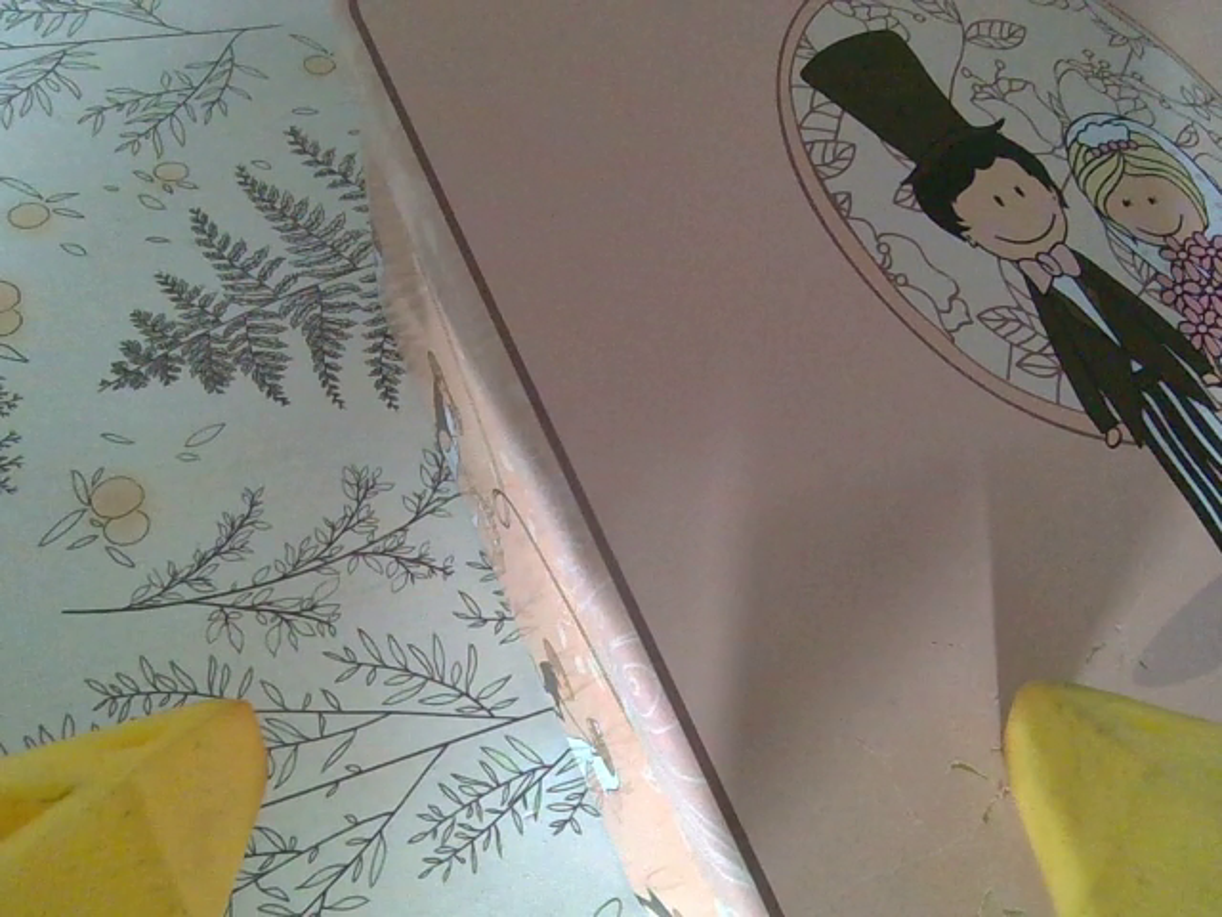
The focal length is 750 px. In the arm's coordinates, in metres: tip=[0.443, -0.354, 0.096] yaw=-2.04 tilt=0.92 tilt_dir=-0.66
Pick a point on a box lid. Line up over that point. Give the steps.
Box lid: at (764, 384)
Where the gripper would land: (631, 731)
Error right in the picture ≈ 0.018 m
Error up in the picture ≈ 0.046 m
Picture right, in the arm's axes = (cos(yaw), sin(yaw)) = (cos(-2.04), sin(-2.04)) = (-0.452, -0.892)
Picture up, in the arm's axes = (-sin(yaw), cos(yaw)) = (0.892, -0.452)
Move = error right × picture right + error up × picture up = 0.018 × (-0.452, -0.892) + 0.046 × (0.892, -0.452) = (0.033, -0.037) m
New position = tip + move = (0.443, -0.354) + (0.033, -0.037) = (0.476, -0.391) m
Distance to move = √(0.033² + (-0.037)²) = 0.050 m
Lined up before the move (within 0.02 m)? 0.050 ≥ 0.02, so no
